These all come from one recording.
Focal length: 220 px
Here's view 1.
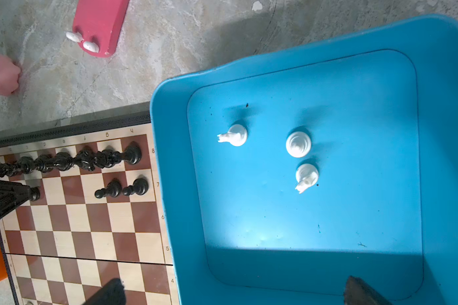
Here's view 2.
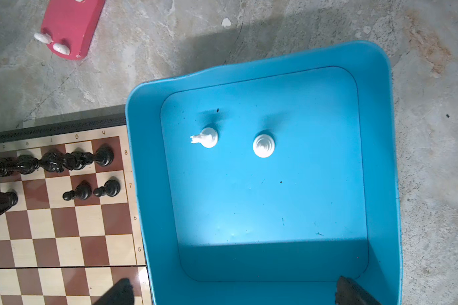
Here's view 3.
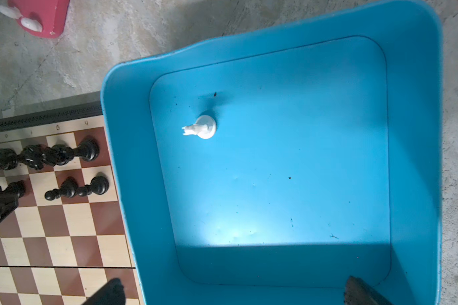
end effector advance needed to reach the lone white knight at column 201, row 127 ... 9 cm
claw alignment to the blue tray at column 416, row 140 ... 10 cm to the right, 4 cm up
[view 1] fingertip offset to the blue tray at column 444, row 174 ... 13 cm to the right, 2 cm up, 5 cm forward
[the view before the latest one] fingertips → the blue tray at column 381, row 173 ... 13 cm
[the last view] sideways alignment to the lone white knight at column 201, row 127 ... 2 cm to the left
